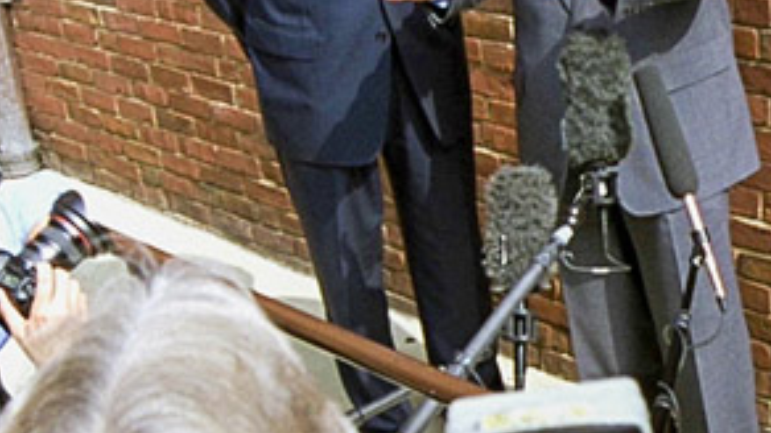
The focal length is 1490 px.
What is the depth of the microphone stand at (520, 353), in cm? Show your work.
Edge pixels: (523, 305), (519, 390)
True size across the line of sight ≈ 11.8 cm
Apparent size = √((523 - 519)² + (390 - 305)²) = 85 px
Depth = focal length × true size / apparent size = 1490 × 11.8 / 85 = 206.8 cm
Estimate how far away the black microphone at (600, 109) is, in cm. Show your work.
Edge pixels: (594, 29), (594, 171)
True size across the line of sight ≈ 21.5 cm
Apparent size = 171 - 29 = 142 px
Depth = focal length × true size / apparent size = 1490 × 21.5 / 142 = 225.6 cm
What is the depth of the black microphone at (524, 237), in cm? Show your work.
Edge pixels: (504, 164), (504, 294)
True size across the line of sight ≈ 18.0 cm
Apparent size = 294 - 164 = 130 px
Depth = focal length × true size / apparent size = 1490 × 18.0 / 130 = 206.3 cm
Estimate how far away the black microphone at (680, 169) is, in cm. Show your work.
Edge pixels: (643, 65), (722, 303)
True size across the line of sight ≈ 39.8 cm
Apparent size = √((722 - 643)² + (303 - 65)²) = 251 px
Depth = focal length × true size / apparent size = 1490 × 39.8 / 251 = 236.3 cm
